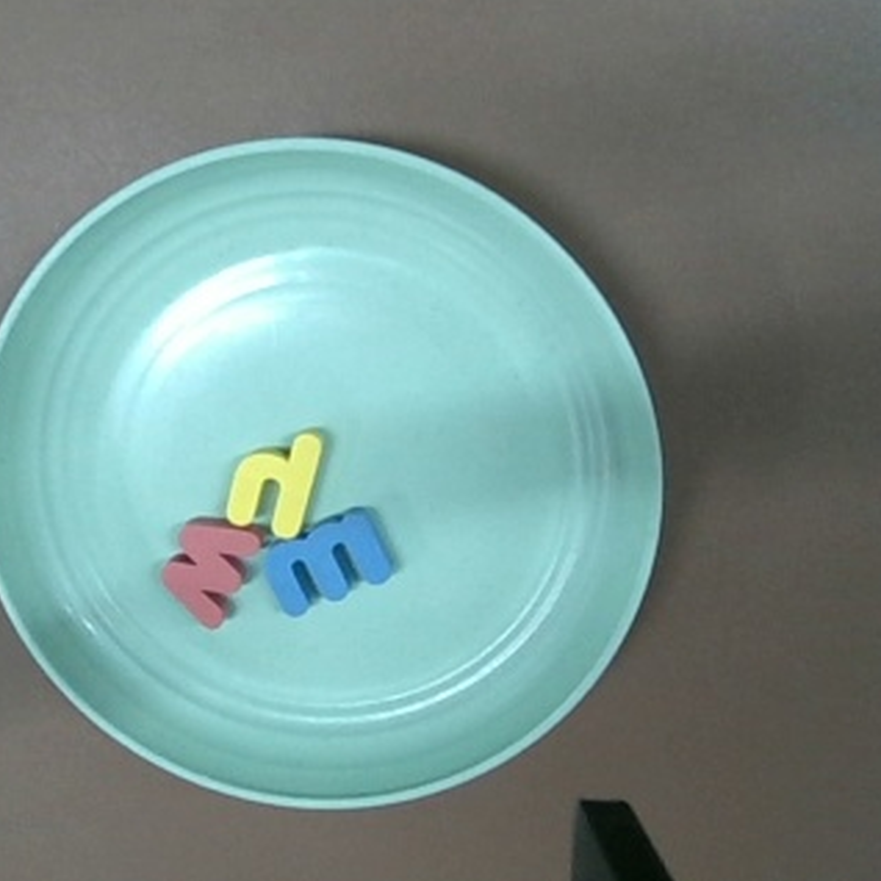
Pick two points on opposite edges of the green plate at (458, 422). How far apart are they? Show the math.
Physical size ≈ 19.9 cm
Opposite edges: (317, 139), (317, 804)
Size in the image = 804 − 139 = 665 px
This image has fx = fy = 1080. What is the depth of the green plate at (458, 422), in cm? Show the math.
Depth = focal length × physical size / size in the image = 1080 × 19.9 / 665 = 32.3 cm
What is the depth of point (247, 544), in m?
0.33
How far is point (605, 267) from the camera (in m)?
0.31
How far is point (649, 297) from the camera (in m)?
0.31
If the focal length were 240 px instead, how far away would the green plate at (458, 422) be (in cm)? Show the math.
Depth = focal length × physical size / size in the image = 240 × 19.9 / 665 = 7.2 cm
